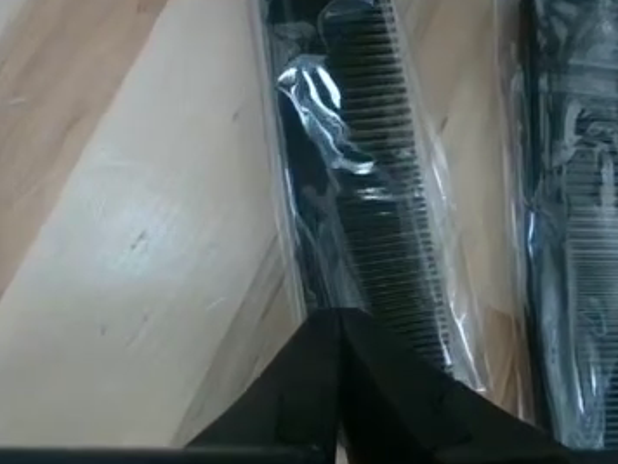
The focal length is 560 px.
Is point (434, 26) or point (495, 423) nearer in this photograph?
point (495, 423)

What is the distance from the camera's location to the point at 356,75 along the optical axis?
0.383ft

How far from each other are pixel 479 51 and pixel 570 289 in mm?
54

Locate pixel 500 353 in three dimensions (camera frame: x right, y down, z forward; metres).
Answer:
(0.039, 0.025, 0.116)

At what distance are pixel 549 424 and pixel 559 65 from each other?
0.250ft

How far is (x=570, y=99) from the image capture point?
0.404 feet

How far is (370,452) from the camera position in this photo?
0.078m

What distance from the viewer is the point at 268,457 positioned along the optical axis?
34 millimetres

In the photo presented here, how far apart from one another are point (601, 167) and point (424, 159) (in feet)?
0.129

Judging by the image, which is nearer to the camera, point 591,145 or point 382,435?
point 382,435

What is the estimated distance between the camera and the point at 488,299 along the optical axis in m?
0.116

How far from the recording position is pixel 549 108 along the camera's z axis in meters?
0.122

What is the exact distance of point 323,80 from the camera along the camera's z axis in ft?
0.381

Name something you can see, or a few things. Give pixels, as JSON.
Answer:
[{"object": "wrapped comb", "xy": [415, 331]}]

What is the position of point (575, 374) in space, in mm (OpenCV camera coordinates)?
(55, 29, 116)

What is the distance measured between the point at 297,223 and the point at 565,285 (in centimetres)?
5.7

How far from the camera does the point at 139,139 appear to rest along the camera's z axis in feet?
0.375
